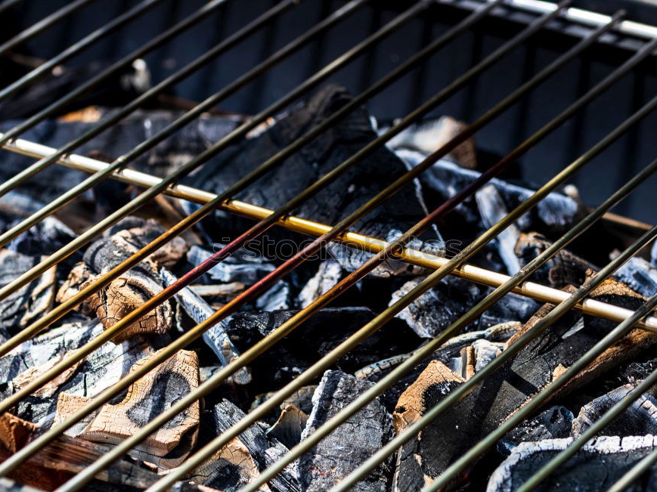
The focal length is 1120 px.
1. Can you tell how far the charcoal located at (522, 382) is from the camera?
14.0 inches
